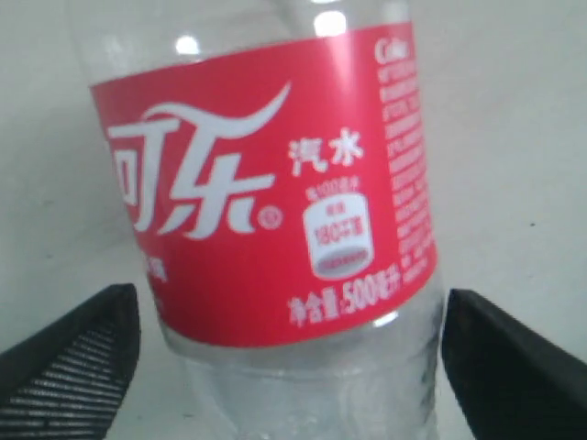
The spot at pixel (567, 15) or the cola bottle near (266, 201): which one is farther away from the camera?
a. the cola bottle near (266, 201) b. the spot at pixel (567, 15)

b

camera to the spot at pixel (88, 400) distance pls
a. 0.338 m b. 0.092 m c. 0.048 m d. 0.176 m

b

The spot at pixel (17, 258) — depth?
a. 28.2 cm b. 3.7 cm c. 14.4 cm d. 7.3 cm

c

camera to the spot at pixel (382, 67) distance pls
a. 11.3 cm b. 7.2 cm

b

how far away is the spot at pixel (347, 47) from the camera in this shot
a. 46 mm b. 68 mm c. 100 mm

b

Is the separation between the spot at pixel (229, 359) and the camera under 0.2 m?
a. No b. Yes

b

